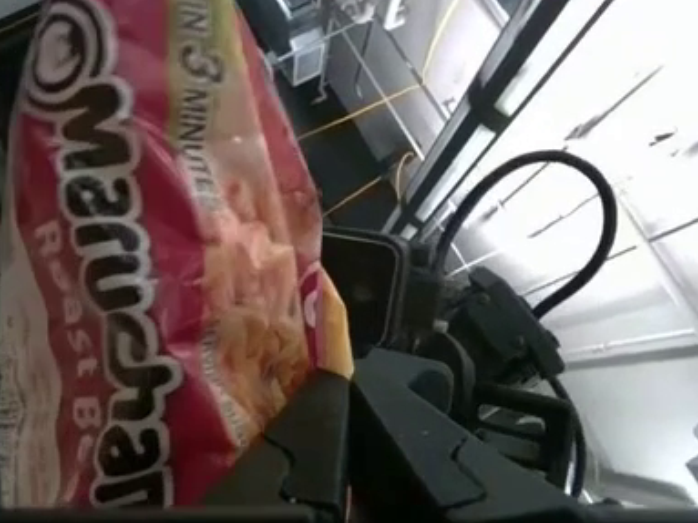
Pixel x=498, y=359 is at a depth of 28 cm.
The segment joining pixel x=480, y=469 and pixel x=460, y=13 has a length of 346 cm.
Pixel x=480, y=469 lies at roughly 7 cm from the camera.
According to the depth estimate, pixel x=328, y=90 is 517 cm from the camera.
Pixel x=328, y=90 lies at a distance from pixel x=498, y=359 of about 513 cm.
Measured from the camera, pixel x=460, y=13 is 321 cm away.
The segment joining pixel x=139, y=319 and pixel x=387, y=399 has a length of 4 cm.
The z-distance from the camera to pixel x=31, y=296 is 9 cm.
